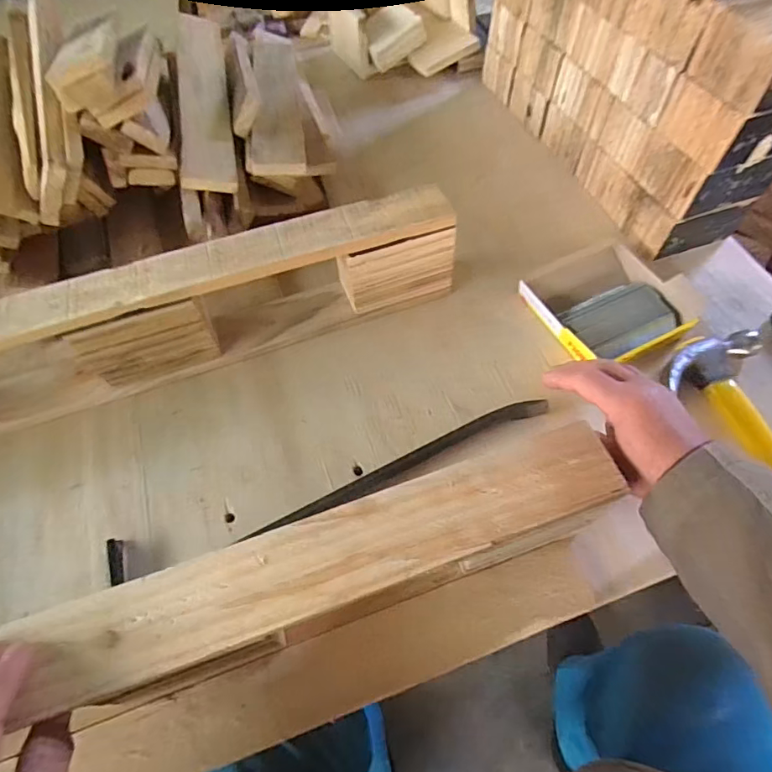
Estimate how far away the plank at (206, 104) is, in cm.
65.6
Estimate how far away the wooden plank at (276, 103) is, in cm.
69.0
